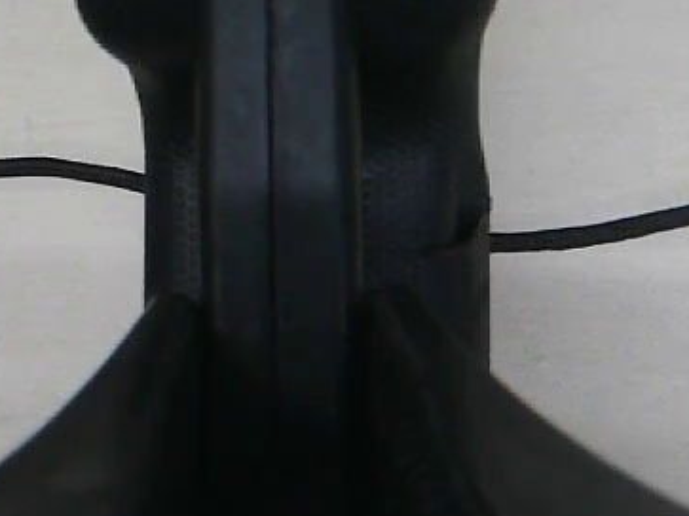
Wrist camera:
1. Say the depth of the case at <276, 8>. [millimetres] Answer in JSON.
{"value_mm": 103}
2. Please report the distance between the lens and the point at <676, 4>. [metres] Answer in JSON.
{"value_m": 0.319}
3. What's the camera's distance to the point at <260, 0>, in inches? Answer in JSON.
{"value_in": 4.1}
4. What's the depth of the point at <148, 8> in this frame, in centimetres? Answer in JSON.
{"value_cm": 10.5}
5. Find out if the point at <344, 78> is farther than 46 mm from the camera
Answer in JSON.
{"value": true}
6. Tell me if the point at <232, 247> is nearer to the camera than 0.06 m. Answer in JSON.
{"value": false}
